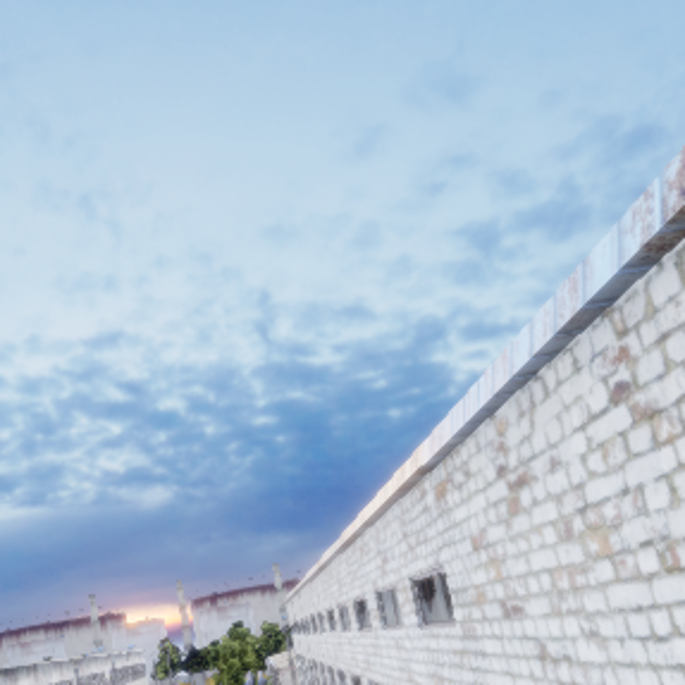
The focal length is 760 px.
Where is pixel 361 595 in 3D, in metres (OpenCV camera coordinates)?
(0.55, 7.56, 21.54)

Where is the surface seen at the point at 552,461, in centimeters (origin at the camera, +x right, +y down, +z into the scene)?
(218, 132, 803)

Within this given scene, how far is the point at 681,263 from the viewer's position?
225 inches

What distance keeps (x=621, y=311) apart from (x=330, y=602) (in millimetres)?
25625

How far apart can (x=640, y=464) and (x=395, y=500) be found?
905 cm

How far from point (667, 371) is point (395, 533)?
10.9 meters

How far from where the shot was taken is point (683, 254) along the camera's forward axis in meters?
5.68

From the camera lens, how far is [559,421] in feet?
25.6

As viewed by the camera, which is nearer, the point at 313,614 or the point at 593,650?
the point at 593,650

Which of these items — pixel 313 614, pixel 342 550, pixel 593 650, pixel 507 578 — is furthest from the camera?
pixel 313 614

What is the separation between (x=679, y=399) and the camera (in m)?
5.82

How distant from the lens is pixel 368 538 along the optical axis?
755 inches

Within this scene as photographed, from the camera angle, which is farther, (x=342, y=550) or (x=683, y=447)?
(x=342, y=550)

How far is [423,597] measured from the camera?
15.0m

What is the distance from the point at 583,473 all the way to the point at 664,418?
1.53 m

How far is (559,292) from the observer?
23.3ft

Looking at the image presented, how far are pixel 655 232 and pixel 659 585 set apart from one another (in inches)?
113

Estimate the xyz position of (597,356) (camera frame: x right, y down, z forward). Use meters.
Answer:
(2.23, 0.21, 6.95)

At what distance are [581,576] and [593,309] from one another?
2.81 meters

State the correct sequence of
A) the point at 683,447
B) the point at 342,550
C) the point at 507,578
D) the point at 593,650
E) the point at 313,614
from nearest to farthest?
the point at 683,447 → the point at 593,650 → the point at 507,578 → the point at 342,550 → the point at 313,614

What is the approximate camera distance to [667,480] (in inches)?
237

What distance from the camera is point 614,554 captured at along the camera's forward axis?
6.91 metres
